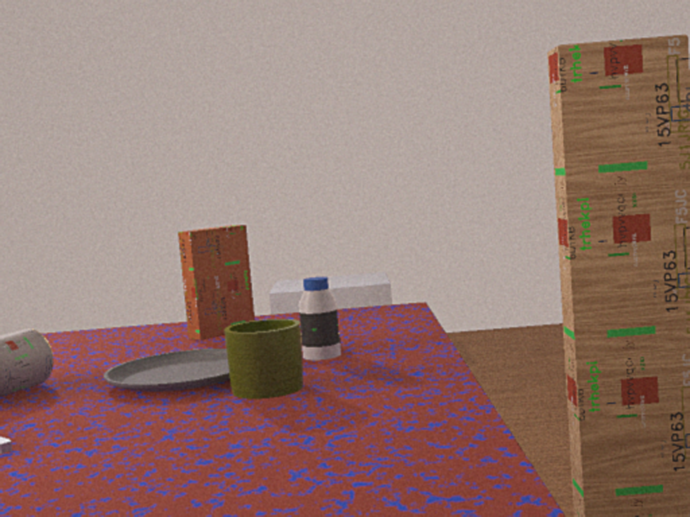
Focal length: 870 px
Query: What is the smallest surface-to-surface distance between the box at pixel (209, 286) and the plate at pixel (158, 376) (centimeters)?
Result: about 15cm
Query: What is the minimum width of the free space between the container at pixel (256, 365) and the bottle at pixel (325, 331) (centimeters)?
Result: about 9cm
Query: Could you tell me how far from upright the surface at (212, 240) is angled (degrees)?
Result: about 0 degrees
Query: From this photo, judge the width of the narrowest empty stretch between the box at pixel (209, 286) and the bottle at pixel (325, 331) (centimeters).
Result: about 22cm
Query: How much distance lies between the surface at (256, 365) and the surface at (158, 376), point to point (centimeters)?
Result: about 18cm
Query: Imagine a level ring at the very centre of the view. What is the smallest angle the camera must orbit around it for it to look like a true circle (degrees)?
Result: about 84 degrees
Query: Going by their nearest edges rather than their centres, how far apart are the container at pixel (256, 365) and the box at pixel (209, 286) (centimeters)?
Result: about 30cm
